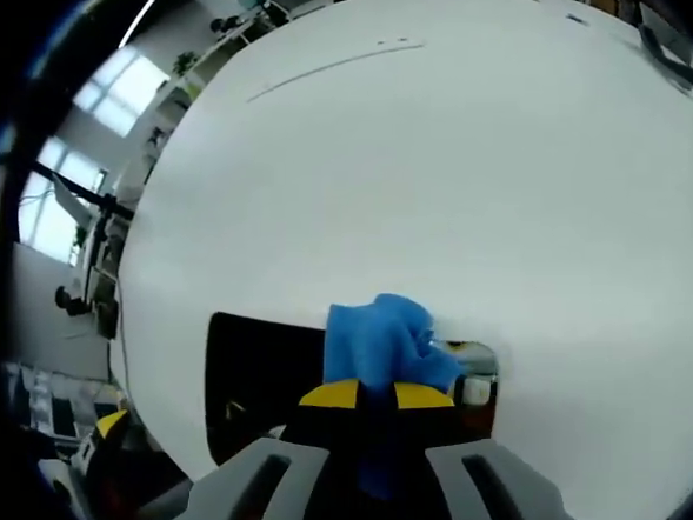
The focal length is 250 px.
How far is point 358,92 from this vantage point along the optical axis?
0.225 meters

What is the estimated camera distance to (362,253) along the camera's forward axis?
16.3cm

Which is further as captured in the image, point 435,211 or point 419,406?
point 435,211

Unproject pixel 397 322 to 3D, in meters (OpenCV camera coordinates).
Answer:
(0.023, 0.029, 0.111)

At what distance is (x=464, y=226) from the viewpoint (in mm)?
139

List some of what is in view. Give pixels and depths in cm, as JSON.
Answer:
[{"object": "blue cloth", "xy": [379, 341], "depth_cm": 10.7}]

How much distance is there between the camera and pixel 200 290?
9.14 inches

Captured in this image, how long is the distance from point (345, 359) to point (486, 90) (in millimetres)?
249

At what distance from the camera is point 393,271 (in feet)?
0.493

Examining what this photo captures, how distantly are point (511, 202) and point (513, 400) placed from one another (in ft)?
0.394

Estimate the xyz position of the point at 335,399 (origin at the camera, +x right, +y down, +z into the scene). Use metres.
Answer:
(-0.005, 0.054, 0.085)

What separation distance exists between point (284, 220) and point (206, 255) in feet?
0.371

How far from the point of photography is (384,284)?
0.150 m

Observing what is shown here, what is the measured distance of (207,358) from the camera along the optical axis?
0.195 metres

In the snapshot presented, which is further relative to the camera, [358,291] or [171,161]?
[171,161]

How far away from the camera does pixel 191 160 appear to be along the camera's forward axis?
373mm

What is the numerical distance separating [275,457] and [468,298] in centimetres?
12.2

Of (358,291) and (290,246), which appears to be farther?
(290,246)
